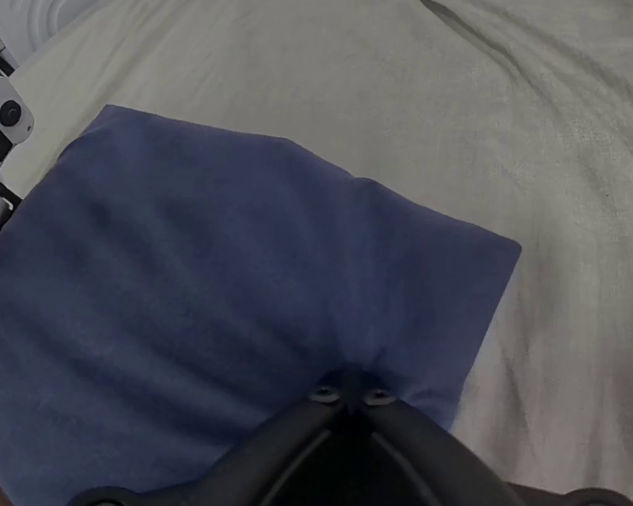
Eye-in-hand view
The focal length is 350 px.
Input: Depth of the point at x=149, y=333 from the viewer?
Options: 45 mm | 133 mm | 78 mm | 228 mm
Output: 133 mm
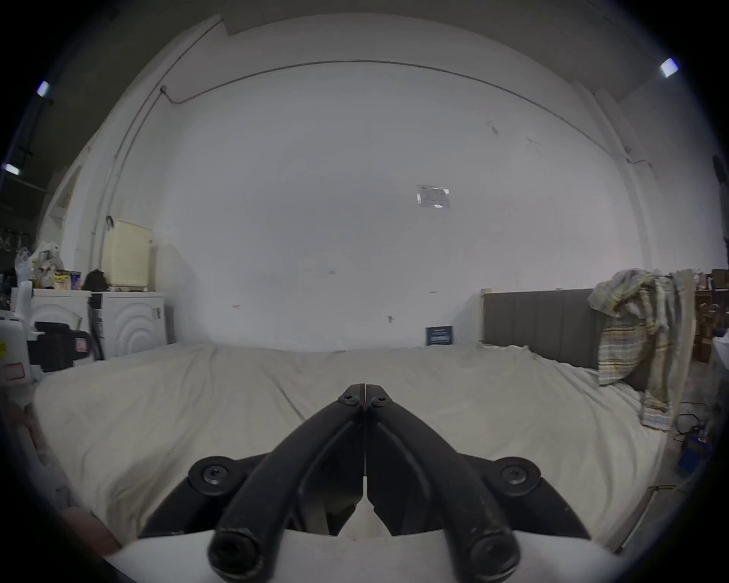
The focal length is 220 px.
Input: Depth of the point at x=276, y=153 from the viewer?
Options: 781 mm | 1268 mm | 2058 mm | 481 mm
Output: 1268 mm
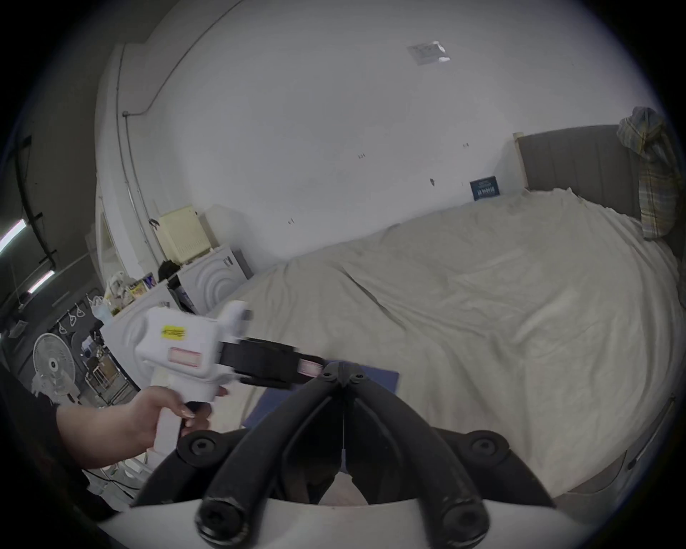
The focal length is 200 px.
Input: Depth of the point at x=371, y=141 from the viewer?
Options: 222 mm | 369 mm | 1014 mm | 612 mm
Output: 1014 mm
